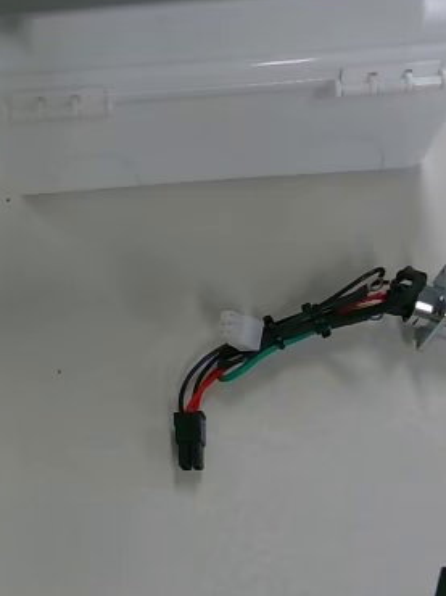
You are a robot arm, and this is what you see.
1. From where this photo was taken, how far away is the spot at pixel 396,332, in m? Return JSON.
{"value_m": 0.335}
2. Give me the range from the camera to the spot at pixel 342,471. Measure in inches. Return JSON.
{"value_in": 12.1}
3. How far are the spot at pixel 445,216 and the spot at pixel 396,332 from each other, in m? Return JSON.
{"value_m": 0.078}
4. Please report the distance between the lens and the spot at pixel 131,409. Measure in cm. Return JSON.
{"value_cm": 31.5}
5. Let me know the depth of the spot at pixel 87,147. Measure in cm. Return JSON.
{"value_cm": 31.6}
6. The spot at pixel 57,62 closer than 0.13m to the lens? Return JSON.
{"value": false}
